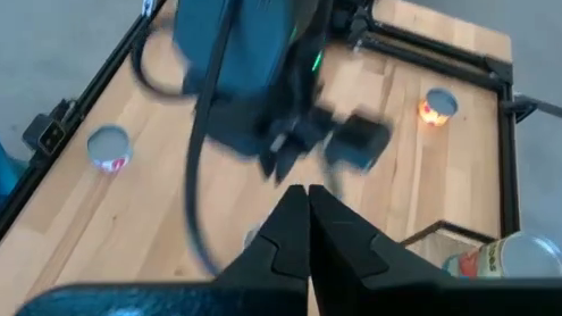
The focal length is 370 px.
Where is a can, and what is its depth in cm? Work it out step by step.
Location: (522, 256)
Endpoints: (451, 255), (561, 254)
Apparent size = √((561 - 451)² + (255 - 254)²) = 110 px
Real size ≈ 10.6 cm
Distance = focal length · real size / apparent size = 370 · 10.6 / 110 = 35.7 cm
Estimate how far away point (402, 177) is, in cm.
63.6
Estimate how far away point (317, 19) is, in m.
0.25
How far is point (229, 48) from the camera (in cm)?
18.9
